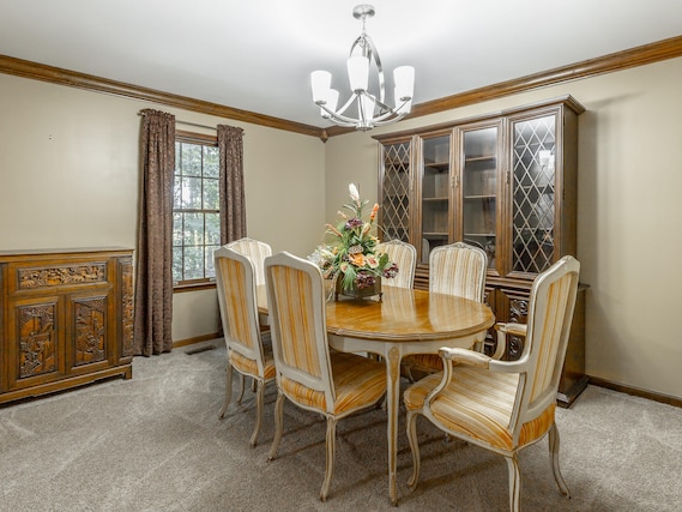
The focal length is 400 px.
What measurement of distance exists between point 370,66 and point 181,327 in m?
3.16

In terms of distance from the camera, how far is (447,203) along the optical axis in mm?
3813

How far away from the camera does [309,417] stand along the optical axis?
2.67m

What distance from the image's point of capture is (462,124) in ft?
11.7

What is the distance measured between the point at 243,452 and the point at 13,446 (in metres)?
1.34

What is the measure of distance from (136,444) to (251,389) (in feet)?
3.21

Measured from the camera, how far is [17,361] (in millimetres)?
2792

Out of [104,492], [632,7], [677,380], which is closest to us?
[104,492]

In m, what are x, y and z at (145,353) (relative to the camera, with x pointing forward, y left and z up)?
(3.88, 1.88, -0.94)

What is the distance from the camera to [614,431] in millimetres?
2549

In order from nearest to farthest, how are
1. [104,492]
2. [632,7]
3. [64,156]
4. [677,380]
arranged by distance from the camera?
[104,492] < [632,7] < [677,380] < [64,156]

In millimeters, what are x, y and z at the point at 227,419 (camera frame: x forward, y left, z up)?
(2656, 750, -1073)

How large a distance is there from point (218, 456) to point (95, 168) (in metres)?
2.83

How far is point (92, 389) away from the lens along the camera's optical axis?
3124 millimetres

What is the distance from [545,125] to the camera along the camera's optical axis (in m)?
3.12

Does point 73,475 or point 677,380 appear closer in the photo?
point 73,475

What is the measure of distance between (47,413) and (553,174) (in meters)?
3.98

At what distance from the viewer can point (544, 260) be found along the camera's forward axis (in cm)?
314

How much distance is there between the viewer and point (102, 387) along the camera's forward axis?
3.14 m

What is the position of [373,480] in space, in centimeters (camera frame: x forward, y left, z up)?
(203, -16, -112)

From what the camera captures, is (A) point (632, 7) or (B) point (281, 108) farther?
(B) point (281, 108)

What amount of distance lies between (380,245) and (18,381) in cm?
283

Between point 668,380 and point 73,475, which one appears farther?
point 668,380
